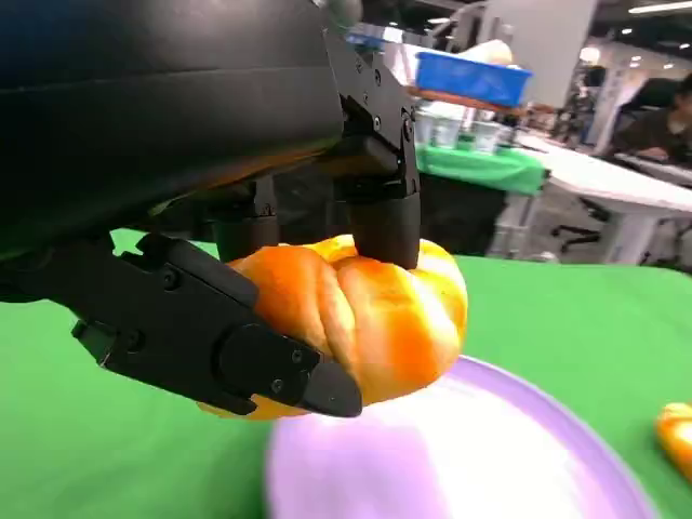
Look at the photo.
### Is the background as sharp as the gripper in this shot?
No, the background looks blurrier than the gripper.

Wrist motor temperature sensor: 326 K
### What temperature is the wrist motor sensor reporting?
326 K

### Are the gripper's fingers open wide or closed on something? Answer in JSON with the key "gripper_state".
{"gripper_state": "closed on an object"}

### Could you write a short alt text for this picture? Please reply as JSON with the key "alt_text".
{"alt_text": "A black robotic gripper holds a golden-brown bread-like item above a pale purple plate on a green surface."}

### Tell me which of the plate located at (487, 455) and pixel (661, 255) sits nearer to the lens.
The plate located at (487, 455) is nearer the lens.

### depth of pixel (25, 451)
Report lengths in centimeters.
Somewhere near 21.5cm.

